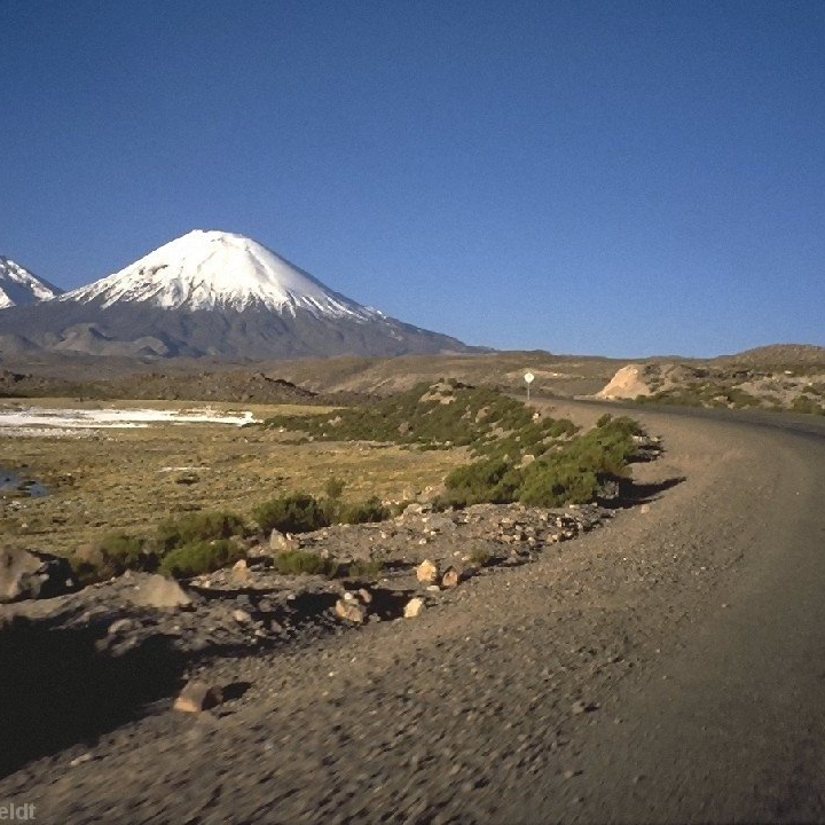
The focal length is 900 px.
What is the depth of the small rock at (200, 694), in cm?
645.3
